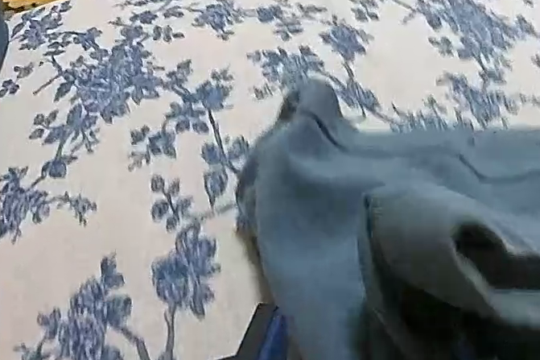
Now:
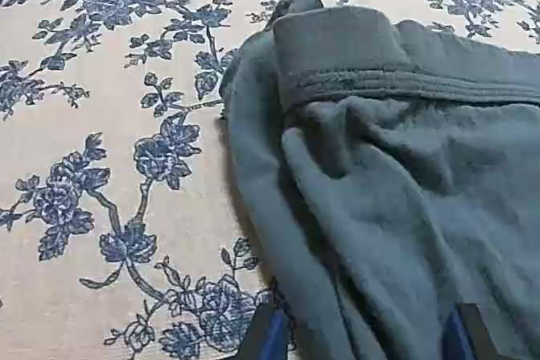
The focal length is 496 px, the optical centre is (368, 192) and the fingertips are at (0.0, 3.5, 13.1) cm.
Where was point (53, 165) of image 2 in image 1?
[72, 295]
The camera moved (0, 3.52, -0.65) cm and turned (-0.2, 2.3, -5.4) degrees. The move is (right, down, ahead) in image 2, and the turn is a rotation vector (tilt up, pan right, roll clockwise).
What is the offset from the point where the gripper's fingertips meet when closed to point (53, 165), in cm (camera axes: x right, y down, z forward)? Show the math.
Same point in image 1: (72, 295)
Lens distortion: too large to triangulate
Estimated depth ≈ 15.1 cm
Right of the camera ≈ -11.3 cm
Down from the camera ≈ -1.0 cm
Offset = (right, down, depth) - fingertips = (-11.3, -1.0, 15.1) - (0.0, 3.5, 13.1) = (-11.3, -4.5, 2.0) cm
Between the fingers? no
